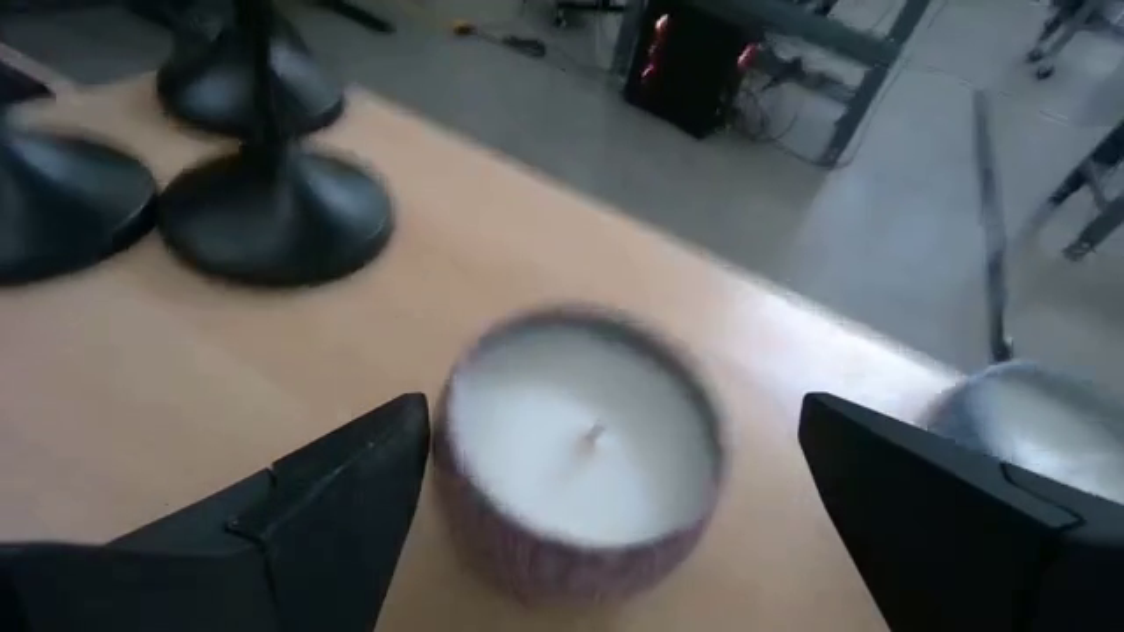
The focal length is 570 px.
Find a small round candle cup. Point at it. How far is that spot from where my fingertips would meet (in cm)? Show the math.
Where the fingertips would meet: pixel (629, 414), depth ≈ 10.9 cm
Small round candle cup: pixel (580, 450), depth ≈ 11.8 cm
Ahead = object depth − fingertip depth = 11.8 − 10.9 = 0.9 cm
Right of the fingertips ≈ -0.9 cm
Down from the fingertips ≈ 0.9 cm
Distance = √(ahead² + right² + down²) = √(0.9² + (-0.9)² + 0.9²) = 1.6 cm
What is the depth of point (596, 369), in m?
0.131
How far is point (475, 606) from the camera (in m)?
0.120
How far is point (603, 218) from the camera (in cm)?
22.9
